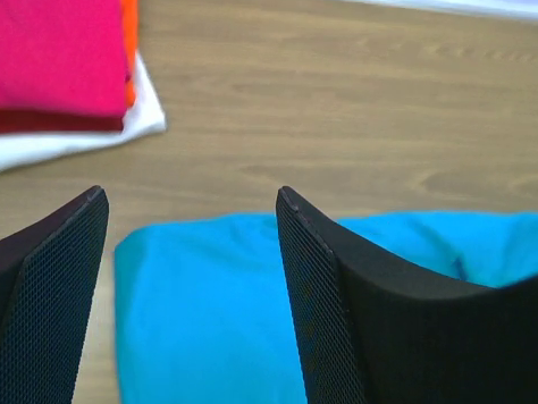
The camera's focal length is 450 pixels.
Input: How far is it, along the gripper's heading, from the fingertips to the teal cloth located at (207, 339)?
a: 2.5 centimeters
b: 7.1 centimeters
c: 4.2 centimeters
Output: a
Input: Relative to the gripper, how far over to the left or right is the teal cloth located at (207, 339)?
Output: Right 0.5 centimeters.
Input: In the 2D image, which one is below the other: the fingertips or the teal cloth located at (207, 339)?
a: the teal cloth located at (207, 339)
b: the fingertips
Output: a
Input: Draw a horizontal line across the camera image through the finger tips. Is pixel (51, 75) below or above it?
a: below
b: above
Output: b
